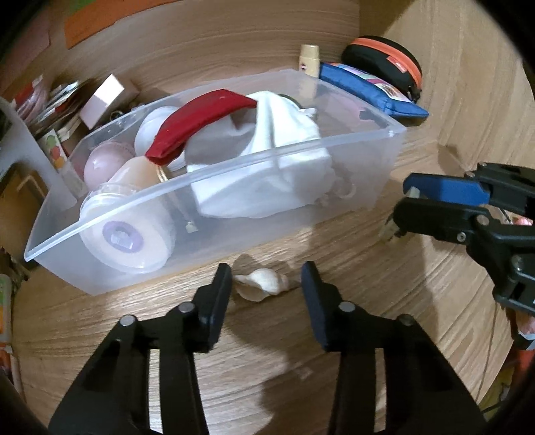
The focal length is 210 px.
Comparing how far the cream tube and the red case seen at (201, 120) are from the camera, the farther is the cream tube.
Of the two, the white cloth pouch seen at (268, 161) and the black-and-orange round case seen at (385, 57), the one nearest the camera is the white cloth pouch.
Of the small pale seashell and the blue zip pouch seen at (371, 90), the lower depth value goes to the small pale seashell.
The straight-line distance between the white cloth pouch seen at (268, 161) and the cream tube seen at (309, 60) is 29.6 centimeters.
End to end, the small pale seashell spans about 3.2 centimeters.
